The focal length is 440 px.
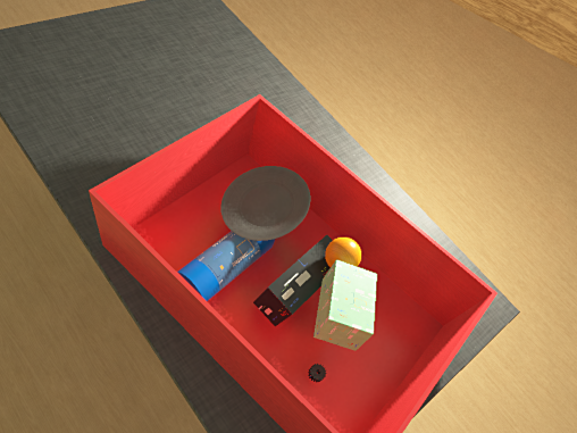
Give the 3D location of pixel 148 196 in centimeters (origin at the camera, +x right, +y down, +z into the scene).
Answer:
(-26.6, -3.7, 83.4)

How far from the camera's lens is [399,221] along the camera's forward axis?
2.739 feet

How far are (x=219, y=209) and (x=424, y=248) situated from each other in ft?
1.405

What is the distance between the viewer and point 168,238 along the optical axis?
875 millimetres

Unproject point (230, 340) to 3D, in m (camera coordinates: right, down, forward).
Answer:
(-0.088, 0.188, 0.645)

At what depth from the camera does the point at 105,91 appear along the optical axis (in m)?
1.063

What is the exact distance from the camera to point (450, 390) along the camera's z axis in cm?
158.6

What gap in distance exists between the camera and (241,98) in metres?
1.159

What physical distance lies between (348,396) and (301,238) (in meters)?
0.342

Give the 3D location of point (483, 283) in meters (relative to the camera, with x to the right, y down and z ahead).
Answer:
(0.352, 0.122, 0.780)

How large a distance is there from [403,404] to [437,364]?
8.7 centimetres

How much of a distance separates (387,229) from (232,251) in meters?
0.310

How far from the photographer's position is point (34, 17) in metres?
2.200

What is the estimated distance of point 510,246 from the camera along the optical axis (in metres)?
2.077

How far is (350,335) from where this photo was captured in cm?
68.3

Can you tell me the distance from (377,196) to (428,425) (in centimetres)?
106.9

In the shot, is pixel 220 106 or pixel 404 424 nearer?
pixel 404 424

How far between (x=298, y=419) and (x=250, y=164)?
59.5 centimetres

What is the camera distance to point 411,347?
2.820ft
